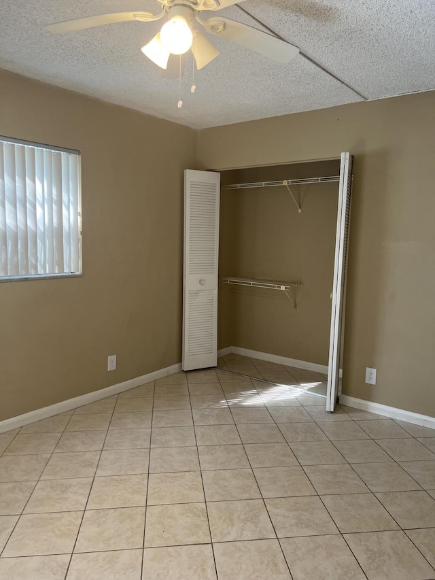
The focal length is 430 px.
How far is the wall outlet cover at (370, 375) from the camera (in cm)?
335.4
